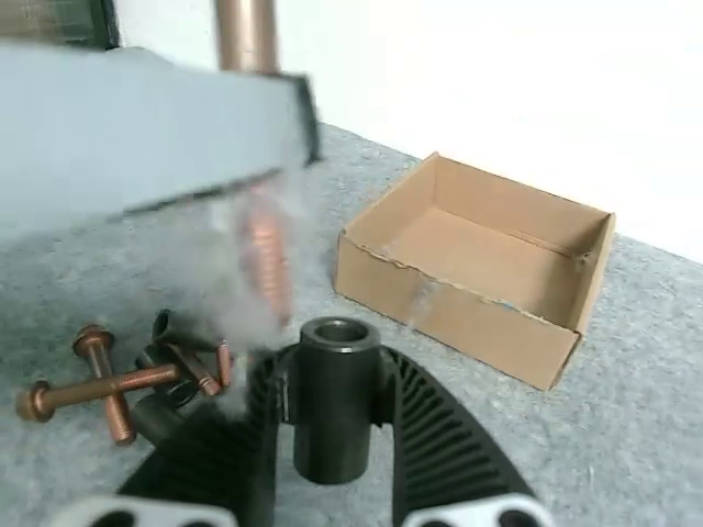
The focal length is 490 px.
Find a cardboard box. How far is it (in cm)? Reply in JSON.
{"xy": [484, 260], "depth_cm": 38.0}
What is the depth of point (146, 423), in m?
0.231
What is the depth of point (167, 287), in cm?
32.2
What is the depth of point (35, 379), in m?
0.257
